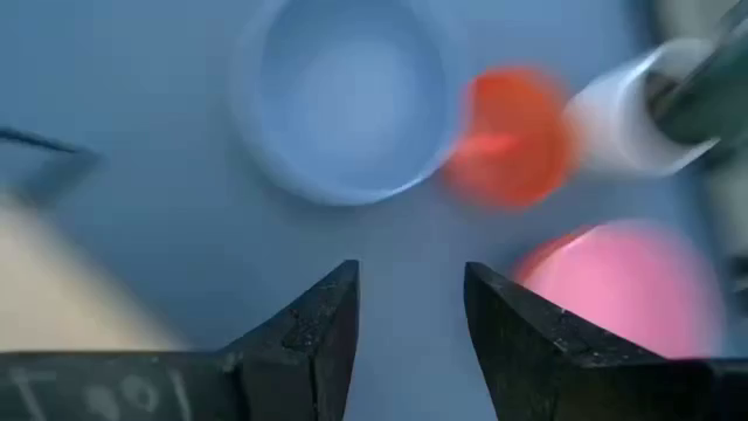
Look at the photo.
- Where should a text box go to avoid covering the pink bowl at (627, 287), left or right?
[A] right
[B] left
- [B] left
- Which direction, left or right, would you tug the pink bowl at (627, 287) to get it farther from the middle of the image?
[A] right
[B] left
- [A] right
